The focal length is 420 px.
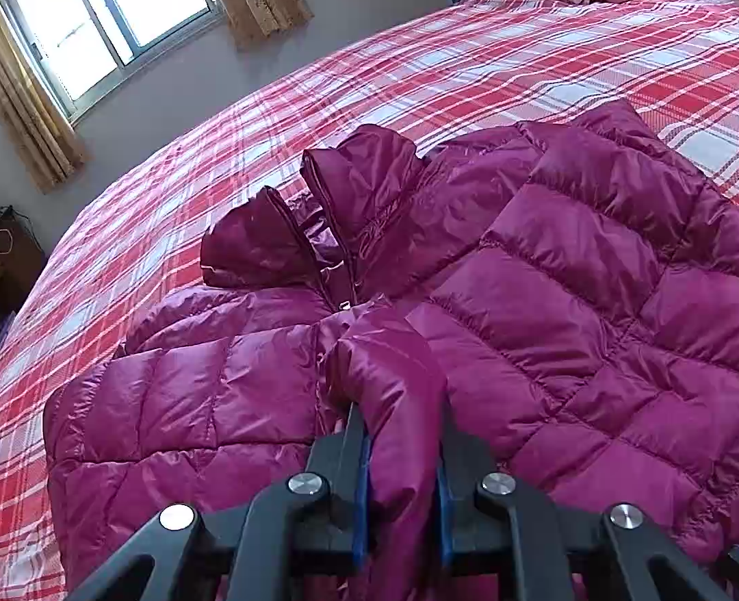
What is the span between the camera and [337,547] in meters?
0.067

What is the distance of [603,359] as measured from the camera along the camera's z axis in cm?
14.9

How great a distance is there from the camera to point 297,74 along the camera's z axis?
1.014 meters

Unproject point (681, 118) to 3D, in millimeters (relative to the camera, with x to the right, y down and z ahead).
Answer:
(268, -159, 267)

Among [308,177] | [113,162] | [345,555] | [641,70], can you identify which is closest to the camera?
[345,555]

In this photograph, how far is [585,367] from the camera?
0.490ft

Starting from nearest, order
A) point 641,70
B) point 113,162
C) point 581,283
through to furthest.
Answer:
point 581,283 < point 641,70 < point 113,162

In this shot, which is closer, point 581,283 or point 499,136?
point 581,283

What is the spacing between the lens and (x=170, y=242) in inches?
18.93

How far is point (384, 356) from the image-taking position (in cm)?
11.5

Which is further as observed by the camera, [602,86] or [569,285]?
[602,86]

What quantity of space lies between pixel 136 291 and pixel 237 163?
0.267 m

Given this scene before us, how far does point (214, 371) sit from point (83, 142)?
7.229 ft

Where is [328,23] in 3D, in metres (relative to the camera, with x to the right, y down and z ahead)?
(-0.215, -1.300, 1.678)

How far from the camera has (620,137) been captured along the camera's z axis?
0.612 feet

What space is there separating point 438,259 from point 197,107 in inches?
78.95

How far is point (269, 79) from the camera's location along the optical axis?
5.874ft

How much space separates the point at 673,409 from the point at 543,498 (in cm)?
9.4

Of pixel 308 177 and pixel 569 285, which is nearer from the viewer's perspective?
pixel 569 285

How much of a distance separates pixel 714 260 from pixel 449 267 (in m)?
0.136

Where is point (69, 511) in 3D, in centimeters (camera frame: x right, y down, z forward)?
(-15.4, 10.7, 15.4)

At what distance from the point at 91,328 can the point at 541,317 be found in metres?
0.485

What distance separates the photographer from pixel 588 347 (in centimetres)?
15.3
